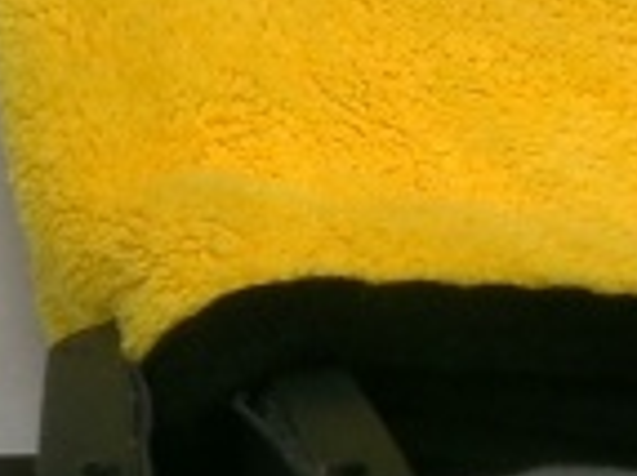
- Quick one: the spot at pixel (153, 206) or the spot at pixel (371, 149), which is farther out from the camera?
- the spot at pixel (371, 149)
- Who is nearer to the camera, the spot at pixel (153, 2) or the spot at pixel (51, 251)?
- the spot at pixel (51, 251)
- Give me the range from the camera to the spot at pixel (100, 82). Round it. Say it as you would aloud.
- twelve centimetres
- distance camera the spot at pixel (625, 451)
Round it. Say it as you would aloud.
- twelve centimetres
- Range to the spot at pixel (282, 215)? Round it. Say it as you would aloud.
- eleven centimetres
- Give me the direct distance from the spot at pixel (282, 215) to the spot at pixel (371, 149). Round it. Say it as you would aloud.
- two centimetres
